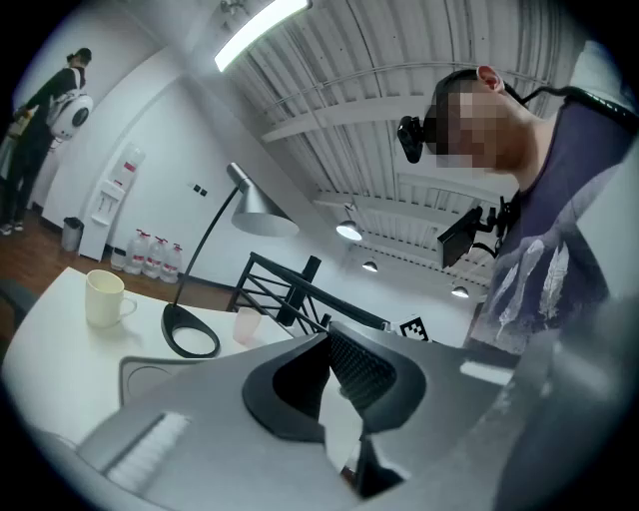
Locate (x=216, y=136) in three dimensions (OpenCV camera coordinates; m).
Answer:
(-1.583, -1.711, 1.613)

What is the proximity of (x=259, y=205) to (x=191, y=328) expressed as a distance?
0.395 m

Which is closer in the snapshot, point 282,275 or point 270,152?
point 282,275

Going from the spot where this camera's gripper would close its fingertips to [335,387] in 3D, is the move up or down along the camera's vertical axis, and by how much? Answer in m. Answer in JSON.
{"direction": "down", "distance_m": 0.375}

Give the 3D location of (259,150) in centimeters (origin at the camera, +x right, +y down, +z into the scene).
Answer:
(-111.2, -175.8, 219.5)

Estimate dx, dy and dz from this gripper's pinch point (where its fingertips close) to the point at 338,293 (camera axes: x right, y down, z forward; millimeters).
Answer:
(550, 1483, 5303)

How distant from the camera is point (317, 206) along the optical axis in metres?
3.750

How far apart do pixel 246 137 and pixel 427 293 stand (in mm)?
6224

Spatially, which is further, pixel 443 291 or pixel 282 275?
pixel 443 291

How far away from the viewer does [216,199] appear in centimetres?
196.7

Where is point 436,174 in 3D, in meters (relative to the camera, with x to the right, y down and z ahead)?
(1.340, -0.928, 1.429)

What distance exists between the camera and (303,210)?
341.3 centimetres

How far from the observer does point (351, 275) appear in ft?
18.112

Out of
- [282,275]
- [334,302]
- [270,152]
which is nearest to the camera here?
[334,302]

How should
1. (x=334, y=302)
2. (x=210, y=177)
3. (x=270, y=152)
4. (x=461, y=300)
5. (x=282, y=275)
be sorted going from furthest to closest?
(x=461, y=300)
(x=270, y=152)
(x=210, y=177)
(x=282, y=275)
(x=334, y=302)

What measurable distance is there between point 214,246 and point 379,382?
2.747 m

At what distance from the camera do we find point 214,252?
84.65 inches

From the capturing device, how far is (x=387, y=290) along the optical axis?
487.6 cm

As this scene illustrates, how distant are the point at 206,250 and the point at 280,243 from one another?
147.1cm

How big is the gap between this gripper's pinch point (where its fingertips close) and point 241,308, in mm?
450

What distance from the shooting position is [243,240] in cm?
251.1

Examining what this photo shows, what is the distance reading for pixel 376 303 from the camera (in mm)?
4846

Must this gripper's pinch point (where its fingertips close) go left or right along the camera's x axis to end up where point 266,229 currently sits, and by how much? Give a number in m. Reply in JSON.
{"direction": "left", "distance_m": 0.143}

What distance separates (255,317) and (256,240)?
2551 mm

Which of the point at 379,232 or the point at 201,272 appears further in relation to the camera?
the point at 379,232

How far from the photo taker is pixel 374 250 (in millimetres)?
5474

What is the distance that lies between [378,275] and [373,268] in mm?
752
